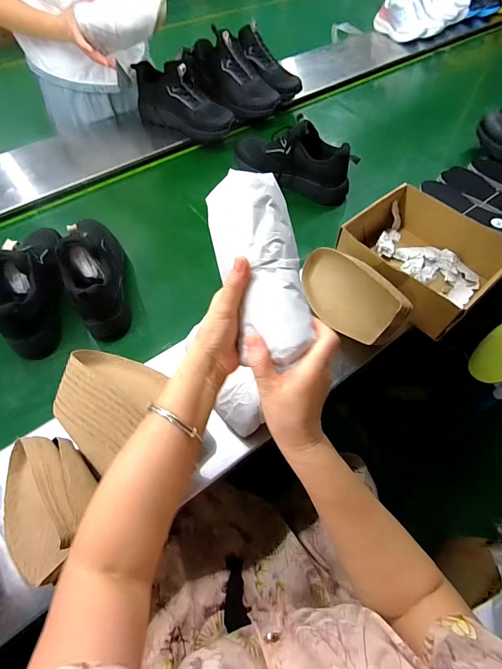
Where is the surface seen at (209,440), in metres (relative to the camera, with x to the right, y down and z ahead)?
(-0.069, 0.176, 0.554)

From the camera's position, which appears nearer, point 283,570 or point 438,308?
point 438,308

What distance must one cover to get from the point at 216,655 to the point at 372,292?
0.536m

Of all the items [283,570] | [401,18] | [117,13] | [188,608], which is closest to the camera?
[188,608]

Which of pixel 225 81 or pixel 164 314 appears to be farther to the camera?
pixel 225 81

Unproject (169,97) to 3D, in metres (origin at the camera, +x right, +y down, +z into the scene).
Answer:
(-0.215, -0.626, 0.880)

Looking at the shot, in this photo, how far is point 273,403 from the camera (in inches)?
12.43

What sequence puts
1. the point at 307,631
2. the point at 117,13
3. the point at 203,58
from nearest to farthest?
the point at 307,631
the point at 117,13
the point at 203,58

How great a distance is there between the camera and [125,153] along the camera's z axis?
1.074 meters

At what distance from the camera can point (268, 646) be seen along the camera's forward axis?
32.4 cm

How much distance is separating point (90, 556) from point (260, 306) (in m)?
0.258

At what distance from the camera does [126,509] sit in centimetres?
29.2

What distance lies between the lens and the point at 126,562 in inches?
10.95

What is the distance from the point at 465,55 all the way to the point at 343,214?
3.961ft

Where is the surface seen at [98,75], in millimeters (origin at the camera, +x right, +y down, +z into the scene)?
(-410, -695, 896)

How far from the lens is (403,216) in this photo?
746mm

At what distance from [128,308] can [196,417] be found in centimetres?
42.3

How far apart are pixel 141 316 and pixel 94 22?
629 mm

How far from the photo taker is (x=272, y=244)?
1.095ft

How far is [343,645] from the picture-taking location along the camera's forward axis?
0.912ft

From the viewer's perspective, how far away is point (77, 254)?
614mm

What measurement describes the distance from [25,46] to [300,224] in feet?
2.754
